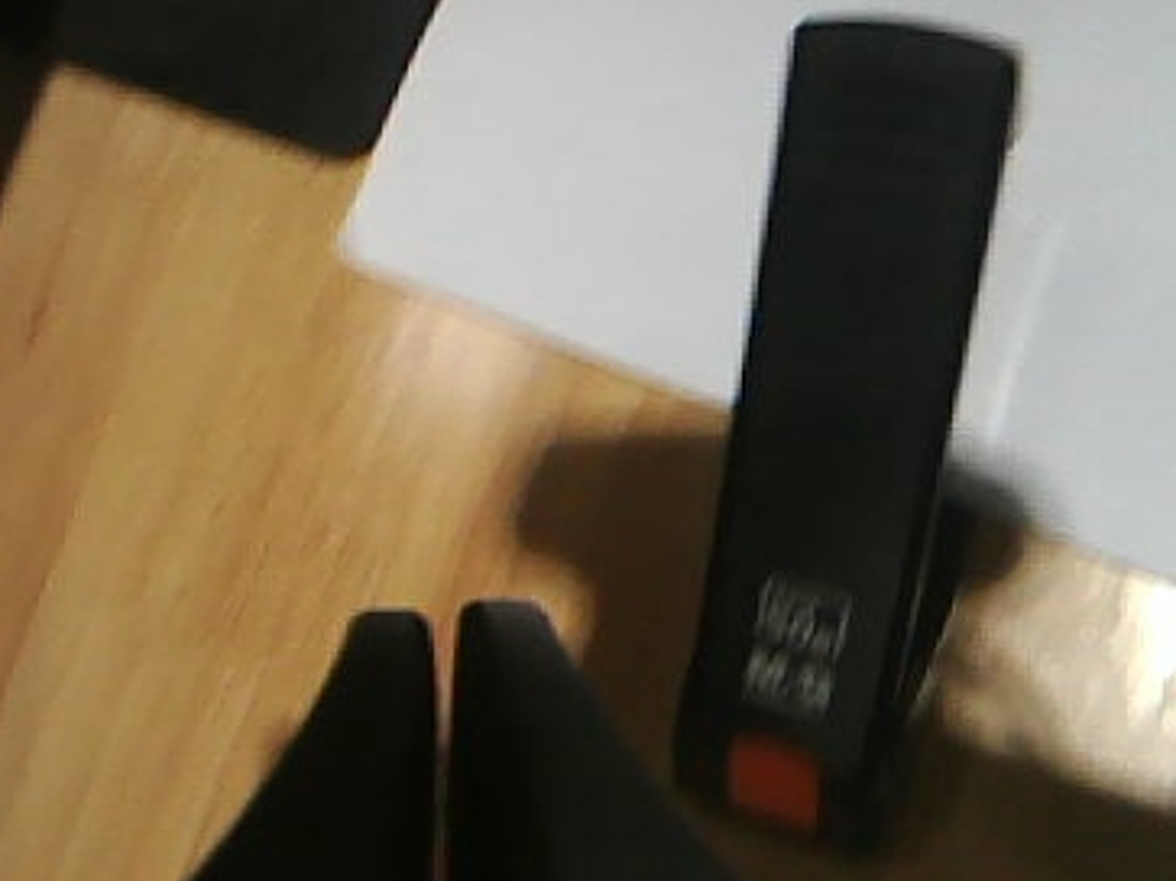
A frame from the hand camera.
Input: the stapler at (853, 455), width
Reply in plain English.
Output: For the stapler at (853, 455), the width is 3 cm.
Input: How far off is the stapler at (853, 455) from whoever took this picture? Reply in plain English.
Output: The depth of the stapler at (853, 455) is 24 cm.
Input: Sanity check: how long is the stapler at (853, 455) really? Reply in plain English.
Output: The span of the stapler at (853, 455) along its longest direction is 13 cm.
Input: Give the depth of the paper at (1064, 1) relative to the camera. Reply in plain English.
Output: Along the camera's viewing axis, the paper at (1064, 1) is 30 cm out.
